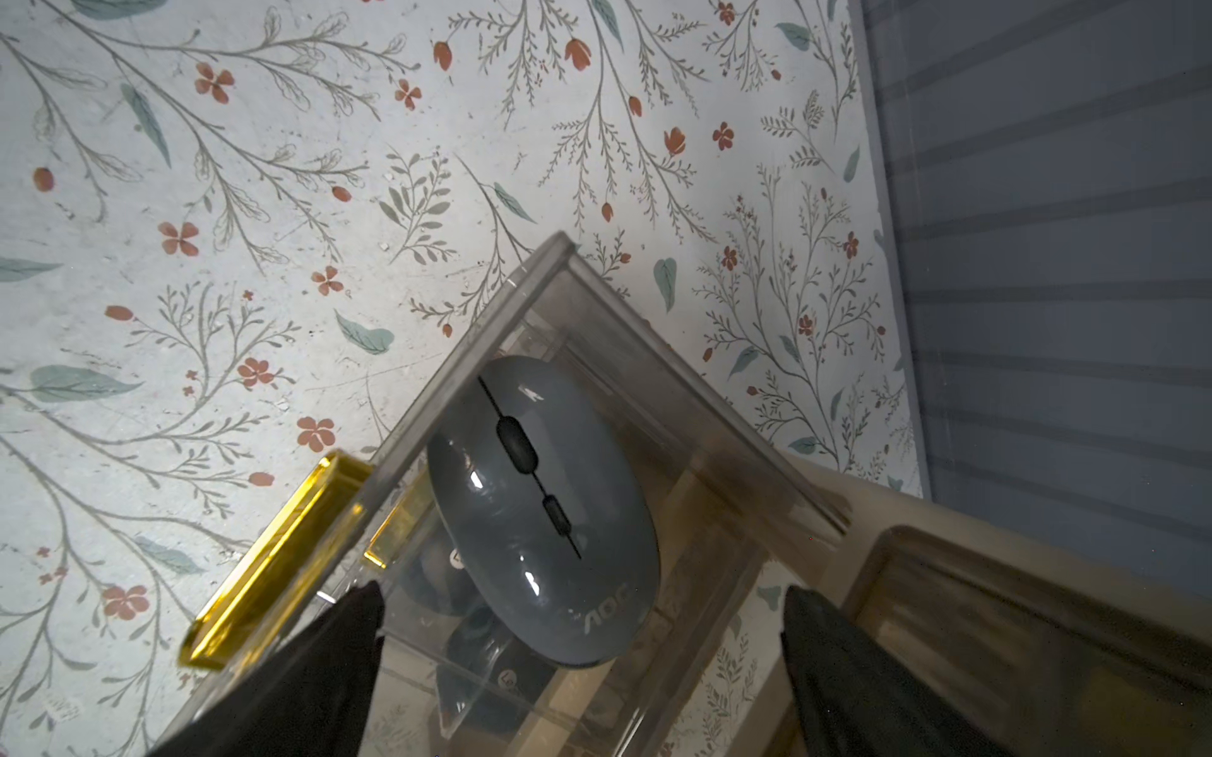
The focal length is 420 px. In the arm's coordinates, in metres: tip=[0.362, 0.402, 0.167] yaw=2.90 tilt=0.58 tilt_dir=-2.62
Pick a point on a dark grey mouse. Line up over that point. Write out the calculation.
Dark grey mouse: at (536, 487)
Going straight down, the gripper lands at: (519, 515)
Offset right in the image ≈ 0.006 m
Offset up in the image ≈ 0.009 m
Image right, in the arm's axes = (cos(yaw), sin(yaw)) = (cos(2.90), sin(2.90)) = (-0.971, 0.239)
Image up, in the arm's axes = (-sin(yaw), cos(yaw)) = (-0.239, -0.971)
Move = offset right × image right + offset up × image up = 0.006 × (-0.971, 0.239) + 0.009 × (-0.239, -0.971) = (-0.008, -0.007) m
Goal = tip + move = (0.362, 0.402) + (-0.008, -0.007) = (0.354, 0.395) m
Distance to move = √((-0.008)² + (-0.007)²) = 0.011 m
Lined up to begin with (within 0.02 m)? 0.011 < 0.02, so yes
